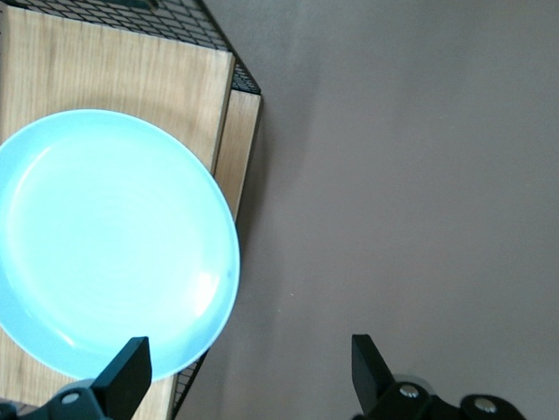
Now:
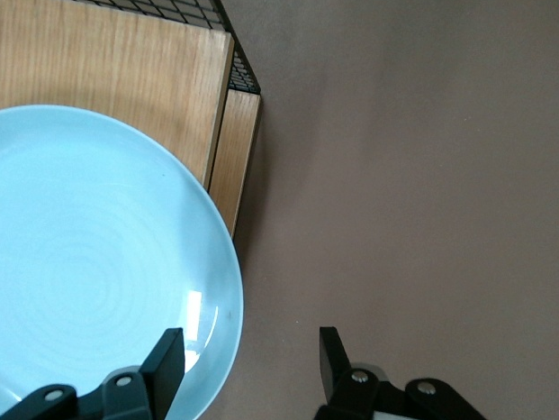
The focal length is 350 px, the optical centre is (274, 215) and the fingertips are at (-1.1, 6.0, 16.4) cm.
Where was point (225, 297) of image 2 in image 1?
[225, 261]
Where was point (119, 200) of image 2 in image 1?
[144, 182]
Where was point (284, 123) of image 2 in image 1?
[281, 119]
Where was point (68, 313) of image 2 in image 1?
[104, 272]
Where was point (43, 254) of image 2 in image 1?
[85, 225]
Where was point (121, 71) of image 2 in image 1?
[147, 82]
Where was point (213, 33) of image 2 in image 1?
[218, 53]
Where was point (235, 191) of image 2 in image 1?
[238, 178]
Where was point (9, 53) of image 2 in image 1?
[61, 68]
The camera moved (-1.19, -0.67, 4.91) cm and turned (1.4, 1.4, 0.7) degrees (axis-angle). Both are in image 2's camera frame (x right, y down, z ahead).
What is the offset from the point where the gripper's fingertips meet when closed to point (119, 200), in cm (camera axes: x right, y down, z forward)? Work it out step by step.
Match in image 1: (144, 182)
Lens distortion: small
Corrected for the turn = (144, 182) rotated by (-1.4, -1.4, -0.7) degrees = (134, 192)
Shift in x = 134 − 119 = 15 px
Pixels from centre = 134 − 274 = -140 px
Depth = (focal length × move right − pixels from centre × move ahead) ÷ shift = (350 × (-1.19) − (-140) × 4.91) ÷ 15 = (-416.5 − (-687.4)) ÷ 15 = 270.9 ÷ 15 = 18.1 cm
Right of the camera = (x − centre x) × depth ÷ focal length = (119 − 274) × 18.1 ÷ 350 = -8.0 cm
Down from the camera = (y − centre y) × depth ÷ focal length = (200 − 215) × 18.1 ÷ 350 = -0.8 cm
From the fingertips = (right, down, depth) − fingertips = (-8.0, -0.8, 18.1) − (-1.1, 6.0, 16.4) = (-6.9, -6.8, 1.7) cm
If I closed now, would that point be between the fingertips? no
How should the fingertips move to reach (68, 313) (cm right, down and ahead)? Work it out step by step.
Match in image 1: (104, 272)
Lens distortion: small
Corrected for the turn = (104, 272) rotated by (-1.4, -1.4, -0.7) degrees = (93, 284)
Shift in y = 284 − 313 = -29 px
Pixels from centre = 284 − 215 = 69 px
Depth = (focal length × move down − pixels from centre × move ahead) ÷ shift = (350 × (-0.67) − 69 × 4.91) ÷ (-29) = (-234.5 − 338.79) ÷ (-29) = -573.29 ÷ (-29) = 19.8 cm
Right of the camera ≈ -11.8 cm
Down from the camera ≈ 5.6 cm
From the fingertips = (right, down, depth) − fingertips = (-11.8, 5.6, 19.8) − (-1.1, 6.0, 16.4) = (-10.7, -0.4, 3.4) cm
If I closed now, would that point be between the fingertips? no
